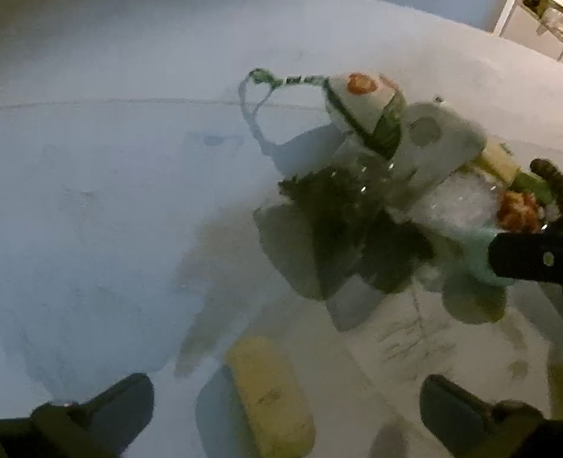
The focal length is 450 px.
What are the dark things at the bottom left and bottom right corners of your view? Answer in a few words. My gripper's fingers
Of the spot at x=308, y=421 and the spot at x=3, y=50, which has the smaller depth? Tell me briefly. Pretty sure it's the spot at x=308, y=421.
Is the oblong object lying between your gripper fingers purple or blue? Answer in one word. Yellow
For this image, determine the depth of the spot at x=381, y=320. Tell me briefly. That's 20.1 cm.
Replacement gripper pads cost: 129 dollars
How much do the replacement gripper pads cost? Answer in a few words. 129 dollars
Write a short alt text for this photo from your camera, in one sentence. A robot gripper reaches over a pale surface with an oblong item near it and a pile of mixed objects beyond.
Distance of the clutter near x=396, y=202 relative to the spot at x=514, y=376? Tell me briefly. Around 11.1 cm.
